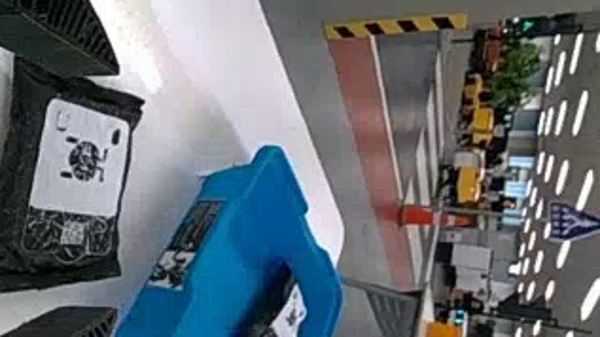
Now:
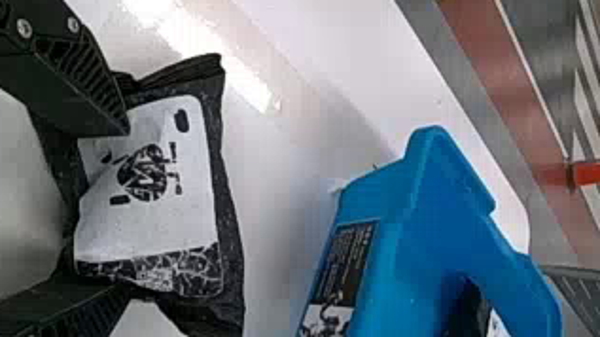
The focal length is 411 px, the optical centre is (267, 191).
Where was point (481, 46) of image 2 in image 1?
[355, 89]
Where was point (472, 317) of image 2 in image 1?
[280, 286]
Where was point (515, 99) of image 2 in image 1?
[373, 140]
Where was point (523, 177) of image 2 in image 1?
[365, 207]
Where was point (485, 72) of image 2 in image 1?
[354, 112]
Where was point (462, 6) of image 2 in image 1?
[346, 51]
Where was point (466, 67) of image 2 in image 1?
[340, 103]
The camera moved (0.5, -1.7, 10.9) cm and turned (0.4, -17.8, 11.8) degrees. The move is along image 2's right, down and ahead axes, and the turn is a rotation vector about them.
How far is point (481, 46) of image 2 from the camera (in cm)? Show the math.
Match in image 1: (355, 89)
Lens distortion: small
With the camera's turn undone = (355, 89) rotated by (-0.4, 17.8, -11.8) degrees = (475, 48)
Shift in x = 475 - 481 = -6 px, too small to triangulate
Estimated depth ≈ 258.1 cm
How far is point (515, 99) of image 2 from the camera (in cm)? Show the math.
Match in image 1: (373, 140)
Lens distortion: small
With the camera's turn undone = (373, 140) rotated by (-0.4, 17.8, -11.8) degrees = (510, 98)
Shift in x = 510 - 515 = -5 px, too small to triangulate
Estimated depth ≈ 294.6 cm
